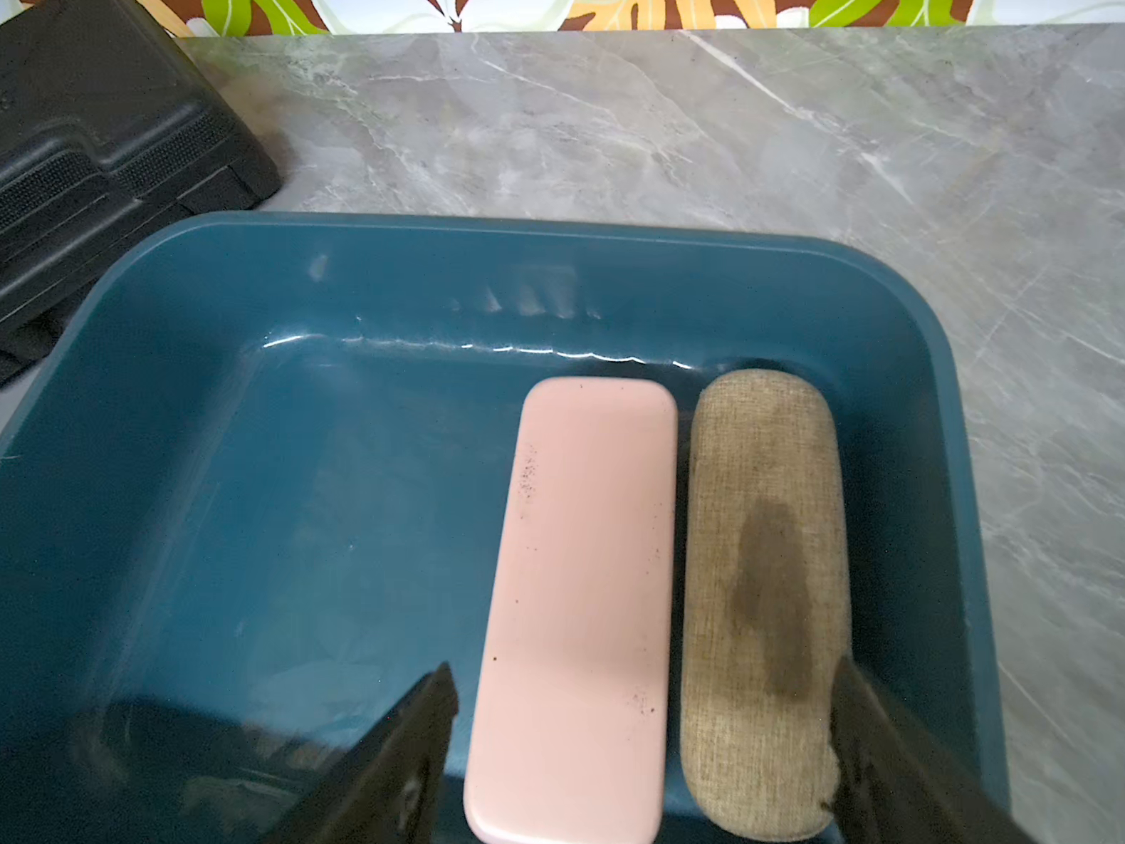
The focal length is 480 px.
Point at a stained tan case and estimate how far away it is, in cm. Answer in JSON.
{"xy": [762, 592], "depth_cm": 17.4}
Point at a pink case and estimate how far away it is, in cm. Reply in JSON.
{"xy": [579, 592], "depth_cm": 18.3}
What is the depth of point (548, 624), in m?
0.180
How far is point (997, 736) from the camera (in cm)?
12.6
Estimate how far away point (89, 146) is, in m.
0.258
